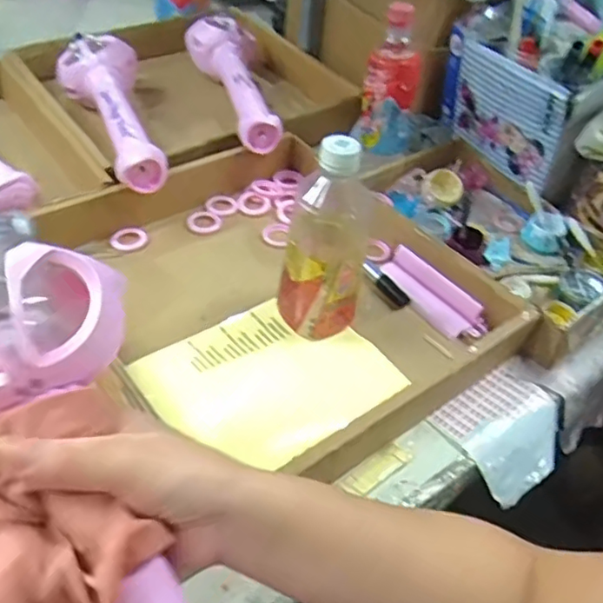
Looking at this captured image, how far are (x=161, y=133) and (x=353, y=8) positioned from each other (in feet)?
0.997

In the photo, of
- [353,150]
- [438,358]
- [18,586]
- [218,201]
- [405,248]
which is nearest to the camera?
[18,586]

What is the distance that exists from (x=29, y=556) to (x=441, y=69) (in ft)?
2.256

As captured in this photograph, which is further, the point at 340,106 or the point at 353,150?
the point at 340,106

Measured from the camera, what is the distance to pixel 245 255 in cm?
65.7

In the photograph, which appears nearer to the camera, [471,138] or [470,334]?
[470,334]

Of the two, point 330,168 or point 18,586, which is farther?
point 330,168

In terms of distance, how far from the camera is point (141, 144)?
0.621 metres

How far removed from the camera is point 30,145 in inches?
29.19

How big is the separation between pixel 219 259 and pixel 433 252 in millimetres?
223

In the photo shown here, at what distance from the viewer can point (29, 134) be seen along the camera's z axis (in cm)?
75.2

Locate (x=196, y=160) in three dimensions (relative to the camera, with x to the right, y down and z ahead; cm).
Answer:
(-12.0, -16.2, 69.3)

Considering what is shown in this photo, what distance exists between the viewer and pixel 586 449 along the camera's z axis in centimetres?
89.8

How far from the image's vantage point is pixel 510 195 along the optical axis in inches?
29.47

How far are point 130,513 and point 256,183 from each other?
1.651 feet

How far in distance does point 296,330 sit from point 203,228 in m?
0.183

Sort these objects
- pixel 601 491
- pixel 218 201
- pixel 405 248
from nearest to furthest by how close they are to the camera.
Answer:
pixel 405 248 → pixel 218 201 → pixel 601 491

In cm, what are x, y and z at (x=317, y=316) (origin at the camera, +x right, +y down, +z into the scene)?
(1.4, 1.4, 54.1)

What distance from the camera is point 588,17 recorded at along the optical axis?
0.681 meters

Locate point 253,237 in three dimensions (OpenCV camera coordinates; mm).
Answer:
(-54, -71, 673)

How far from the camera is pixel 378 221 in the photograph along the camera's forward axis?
65.9 centimetres

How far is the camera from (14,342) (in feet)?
0.891

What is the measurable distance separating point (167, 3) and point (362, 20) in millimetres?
363
